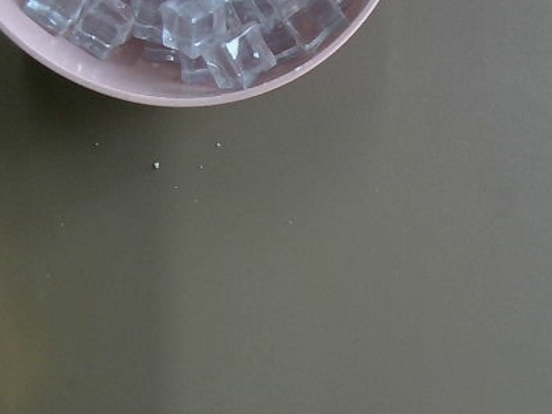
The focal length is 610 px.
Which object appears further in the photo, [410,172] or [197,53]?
[410,172]

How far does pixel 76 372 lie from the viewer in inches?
14.82

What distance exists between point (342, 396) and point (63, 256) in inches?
7.30

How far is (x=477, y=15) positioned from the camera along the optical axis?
0.341m

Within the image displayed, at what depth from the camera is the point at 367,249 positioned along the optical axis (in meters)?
0.362

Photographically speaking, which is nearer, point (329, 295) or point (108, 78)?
point (108, 78)

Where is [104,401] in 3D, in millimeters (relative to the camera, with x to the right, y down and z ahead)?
(-102, 116, 378)

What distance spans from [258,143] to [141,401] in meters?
0.170

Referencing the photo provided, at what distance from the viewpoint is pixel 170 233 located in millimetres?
364

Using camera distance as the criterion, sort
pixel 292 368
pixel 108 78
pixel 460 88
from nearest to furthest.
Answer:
1. pixel 108 78
2. pixel 460 88
3. pixel 292 368

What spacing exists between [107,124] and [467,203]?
0.707 ft

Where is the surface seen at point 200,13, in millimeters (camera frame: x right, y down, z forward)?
(-33, -85, 268)

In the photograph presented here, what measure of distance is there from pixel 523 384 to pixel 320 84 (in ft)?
0.734

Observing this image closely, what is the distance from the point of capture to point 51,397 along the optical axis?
14.91 inches

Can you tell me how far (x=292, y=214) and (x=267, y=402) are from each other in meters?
0.116

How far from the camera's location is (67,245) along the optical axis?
1.201 ft

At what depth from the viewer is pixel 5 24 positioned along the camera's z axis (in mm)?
258

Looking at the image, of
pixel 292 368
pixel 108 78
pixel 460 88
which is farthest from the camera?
pixel 292 368

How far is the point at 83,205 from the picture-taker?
0.363 meters

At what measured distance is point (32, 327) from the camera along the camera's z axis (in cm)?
37.3

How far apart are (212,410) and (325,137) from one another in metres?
0.179

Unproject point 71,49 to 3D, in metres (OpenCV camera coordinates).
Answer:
(-0.093, -0.072, 0.283)

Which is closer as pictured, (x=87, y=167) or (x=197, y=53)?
(x=197, y=53)
